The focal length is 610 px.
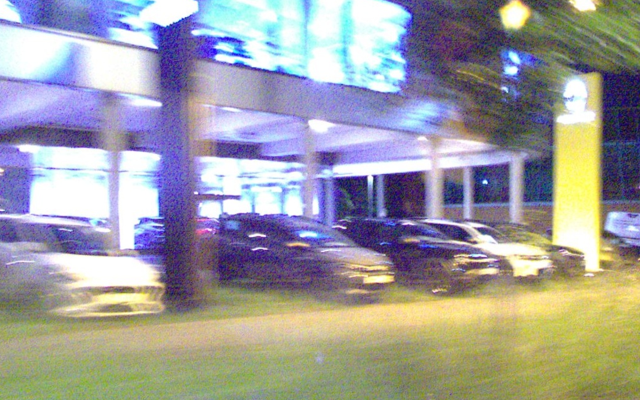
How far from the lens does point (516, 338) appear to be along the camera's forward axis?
642 centimetres

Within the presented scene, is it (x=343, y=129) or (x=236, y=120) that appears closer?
(x=236, y=120)

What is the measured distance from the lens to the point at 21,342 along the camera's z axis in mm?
6964

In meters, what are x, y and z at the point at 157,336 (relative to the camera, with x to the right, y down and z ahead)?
(-2.09, 1.68, 7.71)

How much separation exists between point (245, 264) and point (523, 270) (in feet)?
23.8

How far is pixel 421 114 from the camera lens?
6.29m

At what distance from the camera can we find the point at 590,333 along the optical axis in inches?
260

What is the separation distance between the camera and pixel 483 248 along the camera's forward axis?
14105mm

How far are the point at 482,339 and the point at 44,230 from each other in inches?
257

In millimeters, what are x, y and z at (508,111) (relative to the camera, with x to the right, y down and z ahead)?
(1640, -735, 5442)

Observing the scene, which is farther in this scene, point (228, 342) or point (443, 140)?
point (228, 342)

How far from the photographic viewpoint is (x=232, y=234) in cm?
1375

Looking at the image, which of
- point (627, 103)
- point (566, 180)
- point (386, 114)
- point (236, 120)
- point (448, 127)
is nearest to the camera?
point (448, 127)

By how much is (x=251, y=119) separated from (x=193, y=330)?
451 inches

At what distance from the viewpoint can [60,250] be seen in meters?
8.80

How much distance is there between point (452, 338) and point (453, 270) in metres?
7.42

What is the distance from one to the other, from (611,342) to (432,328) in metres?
1.90

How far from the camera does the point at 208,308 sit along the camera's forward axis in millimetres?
10359

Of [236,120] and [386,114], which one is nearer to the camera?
[386,114]

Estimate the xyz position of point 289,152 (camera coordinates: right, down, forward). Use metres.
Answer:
(-1.35, -2.00, 27.20)

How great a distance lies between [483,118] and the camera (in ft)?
19.7

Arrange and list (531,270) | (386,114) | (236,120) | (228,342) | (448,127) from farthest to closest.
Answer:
(236,120) > (531,270) > (228,342) > (386,114) > (448,127)

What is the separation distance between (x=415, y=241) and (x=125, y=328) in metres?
7.91
